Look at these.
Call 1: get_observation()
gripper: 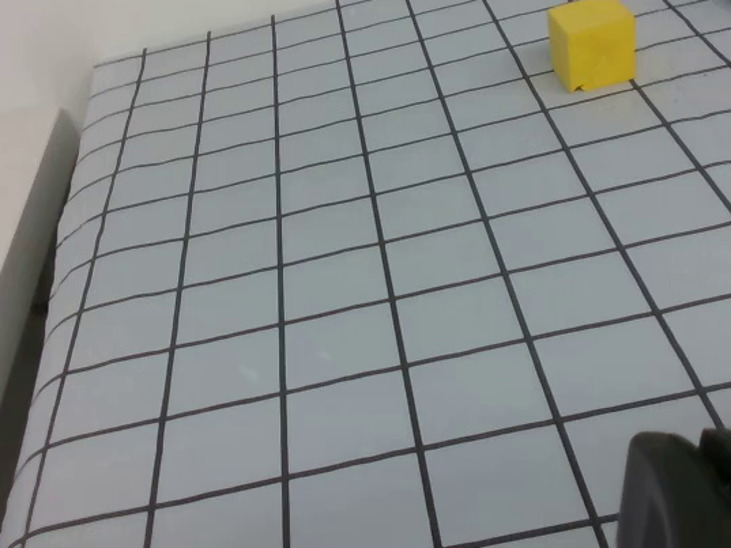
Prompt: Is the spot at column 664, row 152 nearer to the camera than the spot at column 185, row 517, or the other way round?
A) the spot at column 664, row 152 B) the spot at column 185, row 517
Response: B

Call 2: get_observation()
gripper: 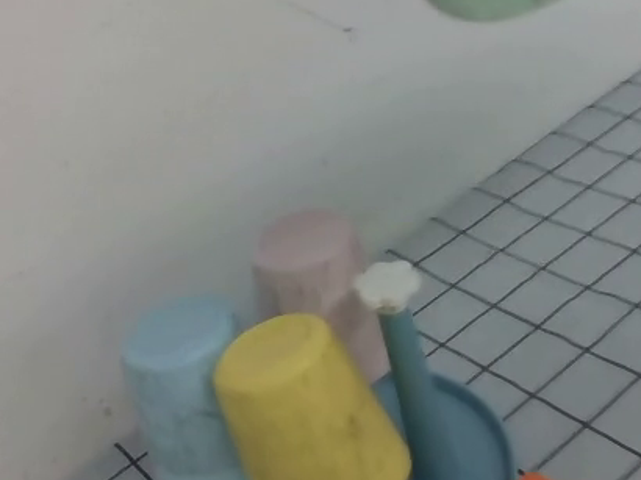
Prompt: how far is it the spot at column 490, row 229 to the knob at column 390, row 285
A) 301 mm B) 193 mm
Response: A

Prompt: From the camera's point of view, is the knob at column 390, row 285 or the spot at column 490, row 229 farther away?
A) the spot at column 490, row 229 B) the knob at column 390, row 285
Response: A

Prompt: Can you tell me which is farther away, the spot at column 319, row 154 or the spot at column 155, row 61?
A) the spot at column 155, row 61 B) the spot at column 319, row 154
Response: B

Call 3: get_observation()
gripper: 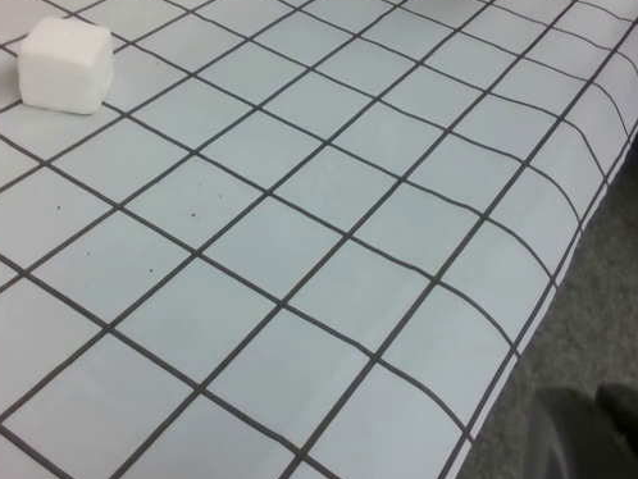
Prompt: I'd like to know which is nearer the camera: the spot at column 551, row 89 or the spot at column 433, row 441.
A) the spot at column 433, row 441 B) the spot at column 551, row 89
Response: A

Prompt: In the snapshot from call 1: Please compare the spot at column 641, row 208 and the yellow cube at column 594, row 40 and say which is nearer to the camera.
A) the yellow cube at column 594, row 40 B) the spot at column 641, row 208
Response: B

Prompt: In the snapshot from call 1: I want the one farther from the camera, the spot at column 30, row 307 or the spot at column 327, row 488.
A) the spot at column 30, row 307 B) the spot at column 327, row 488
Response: A

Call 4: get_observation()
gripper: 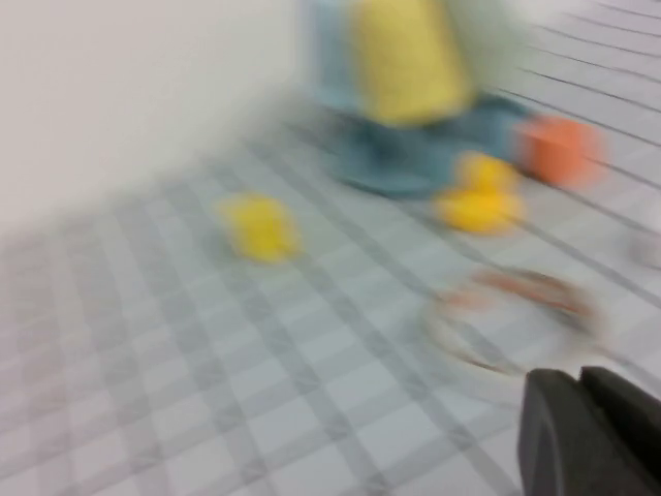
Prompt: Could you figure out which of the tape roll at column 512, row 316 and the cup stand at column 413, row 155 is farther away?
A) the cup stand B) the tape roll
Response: A

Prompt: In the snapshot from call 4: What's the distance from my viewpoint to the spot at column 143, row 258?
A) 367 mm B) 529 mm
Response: B

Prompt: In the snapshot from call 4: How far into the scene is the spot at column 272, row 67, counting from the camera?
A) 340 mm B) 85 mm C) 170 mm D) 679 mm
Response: D

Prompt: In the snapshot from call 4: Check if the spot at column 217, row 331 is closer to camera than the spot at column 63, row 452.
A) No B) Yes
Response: A

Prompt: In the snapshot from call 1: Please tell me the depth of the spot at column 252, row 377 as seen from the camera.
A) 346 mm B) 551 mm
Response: A

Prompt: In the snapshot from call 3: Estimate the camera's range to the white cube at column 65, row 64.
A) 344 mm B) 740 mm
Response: A

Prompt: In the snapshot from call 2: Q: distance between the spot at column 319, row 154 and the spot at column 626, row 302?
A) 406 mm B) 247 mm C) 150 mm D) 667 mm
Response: B

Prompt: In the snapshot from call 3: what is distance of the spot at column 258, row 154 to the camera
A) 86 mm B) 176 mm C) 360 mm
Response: C

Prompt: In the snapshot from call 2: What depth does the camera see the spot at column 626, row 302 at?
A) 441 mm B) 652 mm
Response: B

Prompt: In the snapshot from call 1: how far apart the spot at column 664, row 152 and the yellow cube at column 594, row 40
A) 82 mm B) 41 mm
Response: A

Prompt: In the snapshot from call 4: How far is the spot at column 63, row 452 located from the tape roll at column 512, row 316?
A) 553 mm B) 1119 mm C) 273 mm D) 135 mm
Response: C

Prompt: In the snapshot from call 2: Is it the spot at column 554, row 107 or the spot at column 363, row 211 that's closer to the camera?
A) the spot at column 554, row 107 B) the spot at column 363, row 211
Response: B

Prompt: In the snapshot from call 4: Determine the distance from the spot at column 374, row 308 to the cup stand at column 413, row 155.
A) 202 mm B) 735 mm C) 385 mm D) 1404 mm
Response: A

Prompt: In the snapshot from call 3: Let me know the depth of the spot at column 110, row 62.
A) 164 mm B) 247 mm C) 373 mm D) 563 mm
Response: C

